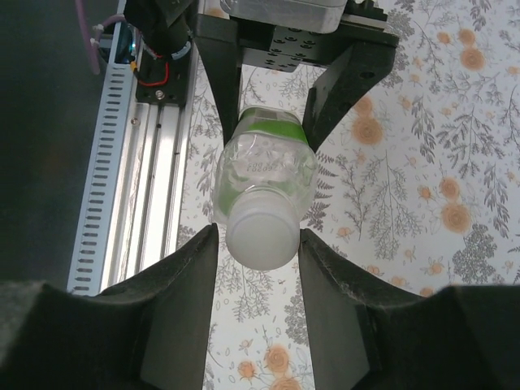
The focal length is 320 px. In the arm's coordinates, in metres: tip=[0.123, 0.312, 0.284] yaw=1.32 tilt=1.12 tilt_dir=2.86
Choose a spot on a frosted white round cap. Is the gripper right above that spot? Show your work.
Frosted white round cap: at (260, 234)
Spot straight below the gripper: (257, 234)
Gap right in the image ~ 0.000 m
Gap up in the image ~ -0.001 m
Image right, in the arm's axes = (cos(yaw), sin(yaw)) = (cos(1.32), sin(1.32)) = (0.248, 0.969)
Image up, in the arm's axes = (-sin(yaw), cos(yaw)) = (-0.969, 0.248)
Move = gap right * image right + gap up * image up = 0.000 * (0.248, 0.969) + (-0.001) * (-0.969, 0.248) = (0.001, 0.000) m
Goal = tip + move = (0.123, 0.312) + (0.001, 0.000) = (0.124, 0.312) m
Distance to move = sqrt(0.001**2 + 0.000**2) = 0.001 m
Lined up (within 0.02 m)? 0.001 < 0.02, so yes
